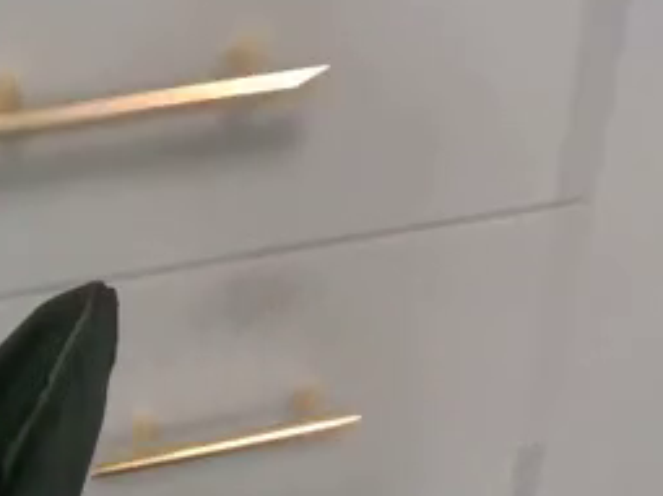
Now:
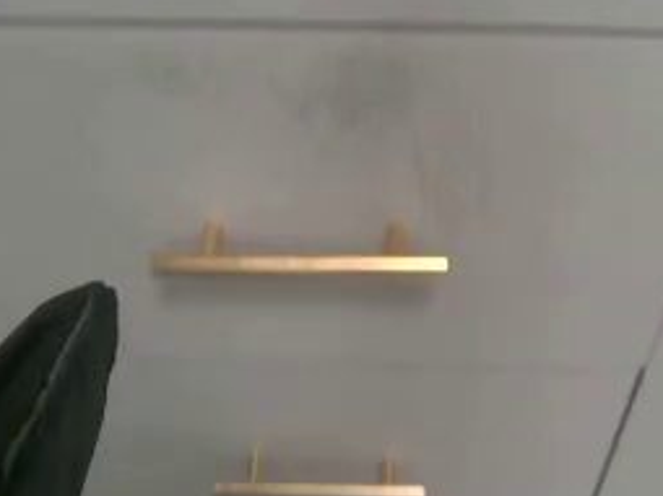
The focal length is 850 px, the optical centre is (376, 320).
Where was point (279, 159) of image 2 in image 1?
[186, 357]
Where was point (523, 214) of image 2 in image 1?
[396, 353]
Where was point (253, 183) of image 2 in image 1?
[167, 378]
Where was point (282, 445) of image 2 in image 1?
out of view
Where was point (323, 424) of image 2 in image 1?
out of view
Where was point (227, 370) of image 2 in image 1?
out of view
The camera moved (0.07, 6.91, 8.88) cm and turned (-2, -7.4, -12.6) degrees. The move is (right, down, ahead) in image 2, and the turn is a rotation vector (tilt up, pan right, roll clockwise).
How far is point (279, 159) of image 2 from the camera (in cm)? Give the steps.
Same point in image 1: (186, 357)
Lens distortion: small
With the camera's turn undone = (186, 357) rotated by (2, 7.4, 12.6) degrees = (298, 297)
Disparity in y = 297 - 159 = 138 px
Pixels from centre = 297 - 320 = -23 px
Depth = (focal length × move down - pixels from centre × move ahead) / disparity = (850 × 6.91 - (-23) × 8.88) / 138 = (5873.5 - (-204.24)) / 138 = 6077.74 / 138 = 44.0 cm
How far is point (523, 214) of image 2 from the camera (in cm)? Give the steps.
Same point in image 1: (396, 353)
Lens distortion: small
With the camera's turn undone = (396, 353) rotated by (2, 7.4, 12.6) degrees = (501, 339)
Disparity in y = 339 - 214 = 125 px
Pixels from centre = 339 - 320 = 19 px
Depth = (focal length × move down - pixels from centre × move ahead) / disparity = (850 × 6.91 - 19 × 8.88) / 125 = (5873.5 - 168.72) / 125 = 5704.78 / 125 = 45.6 cm
